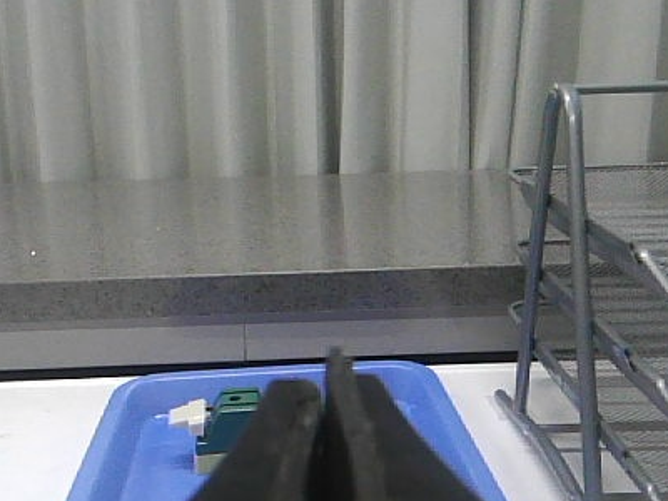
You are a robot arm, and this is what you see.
Checking: how far is the blue tray at (152, 463) from my camera right now (centimeters)?
Answer:
59.4 centimetres
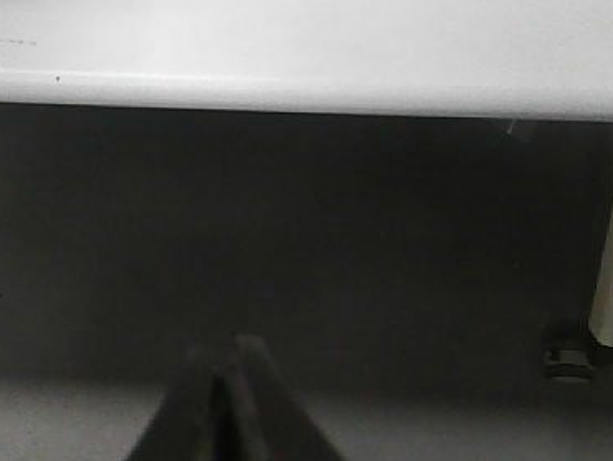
Checking: how far is the spot at (152, 167) from my camera right now (centimeters)?
Answer:
117.3 centimetres
